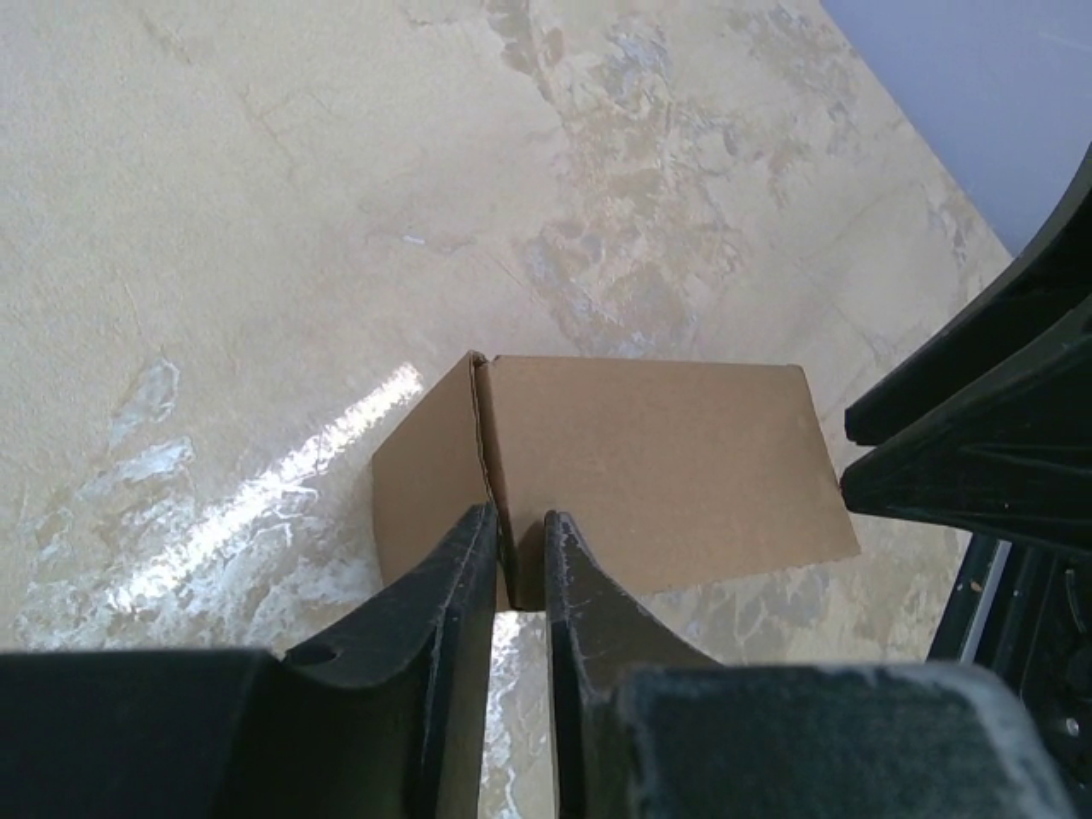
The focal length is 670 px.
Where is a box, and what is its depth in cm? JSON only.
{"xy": [691, 470], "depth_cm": 17.3}
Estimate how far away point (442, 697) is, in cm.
7.4
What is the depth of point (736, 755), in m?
0.031
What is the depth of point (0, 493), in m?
0.188
